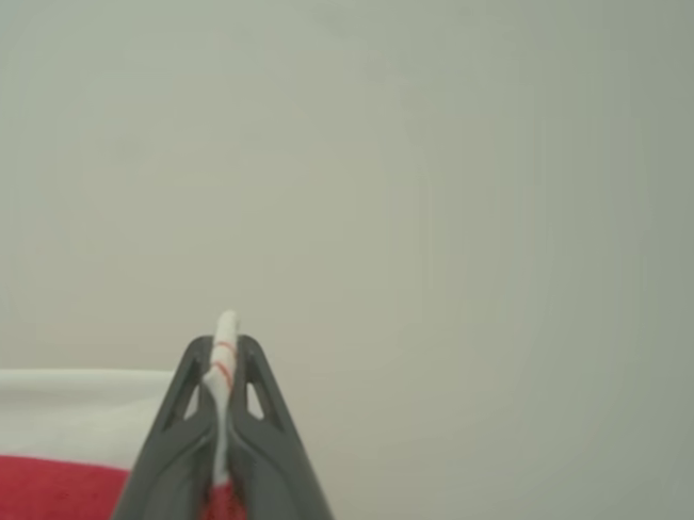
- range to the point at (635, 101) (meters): 0.329
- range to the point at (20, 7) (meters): 0.328
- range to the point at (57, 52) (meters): 0.331
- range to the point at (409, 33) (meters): 0.340
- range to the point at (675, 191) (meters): 0.328
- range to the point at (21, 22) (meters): 0.329
